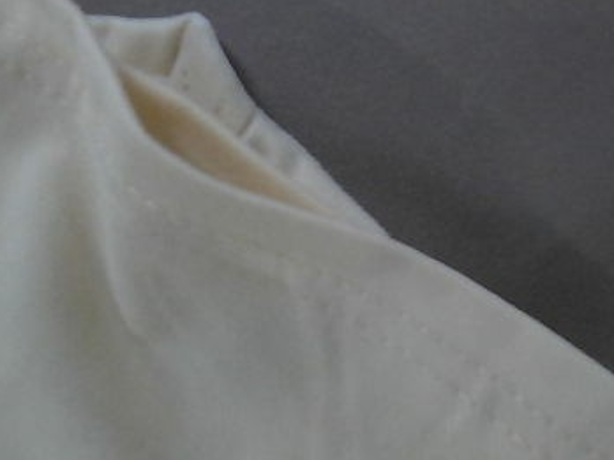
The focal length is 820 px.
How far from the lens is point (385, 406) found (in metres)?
0.14

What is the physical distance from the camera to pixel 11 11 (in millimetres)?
162

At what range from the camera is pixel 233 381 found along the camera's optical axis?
0.15m

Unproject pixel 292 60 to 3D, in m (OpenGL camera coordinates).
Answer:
(-0.003, 0.031, -0.155)

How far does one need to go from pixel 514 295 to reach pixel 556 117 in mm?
33

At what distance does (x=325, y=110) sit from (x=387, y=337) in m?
0.04

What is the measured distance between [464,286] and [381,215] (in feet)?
0.07

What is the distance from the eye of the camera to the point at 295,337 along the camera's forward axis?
0.15 meters

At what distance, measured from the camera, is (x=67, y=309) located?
0.16 metres

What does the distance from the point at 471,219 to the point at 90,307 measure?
0.07 metres

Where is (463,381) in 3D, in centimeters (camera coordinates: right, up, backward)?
(2.8, -2.7, -14.1)

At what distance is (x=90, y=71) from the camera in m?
0.16

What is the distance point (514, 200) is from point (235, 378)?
0.200 feet

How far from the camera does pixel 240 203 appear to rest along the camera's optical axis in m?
0.15

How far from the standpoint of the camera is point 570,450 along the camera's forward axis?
136 mm

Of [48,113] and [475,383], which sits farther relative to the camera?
[48,113]

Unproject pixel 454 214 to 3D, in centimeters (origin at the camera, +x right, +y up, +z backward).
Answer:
(2.7, 0.3, -14.9)

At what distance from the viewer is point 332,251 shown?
0.14 metres

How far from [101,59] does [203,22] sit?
2.0 cm
